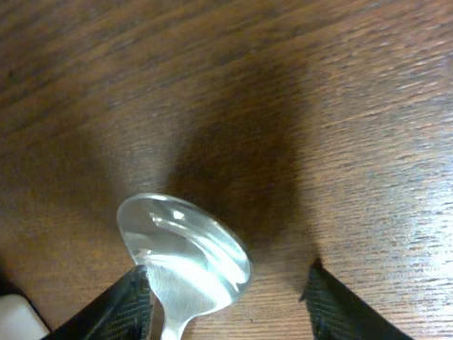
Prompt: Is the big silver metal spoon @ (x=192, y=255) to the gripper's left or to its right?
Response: left

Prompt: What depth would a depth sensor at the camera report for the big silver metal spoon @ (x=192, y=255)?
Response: around 9.9 cm

